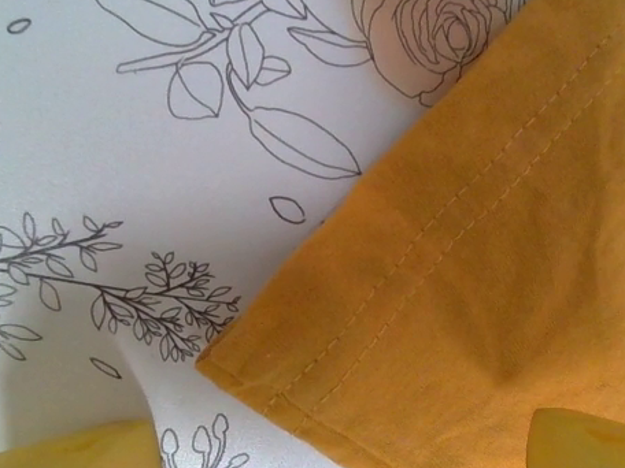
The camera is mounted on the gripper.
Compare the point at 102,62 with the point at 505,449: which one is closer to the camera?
Between the point at 102,62 and the point at 505,449, the one that comes first in depth is the point at 102,62.
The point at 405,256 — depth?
The estimated depth of the point at 405,256 from the camera is 0.093 metres.
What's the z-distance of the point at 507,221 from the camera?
The distance from the camera to the point at 507,221 is 0.095 metres.
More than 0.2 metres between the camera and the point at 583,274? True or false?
False.
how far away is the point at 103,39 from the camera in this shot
The point at 103,39 has a depth from the camera of 0.081 metres.
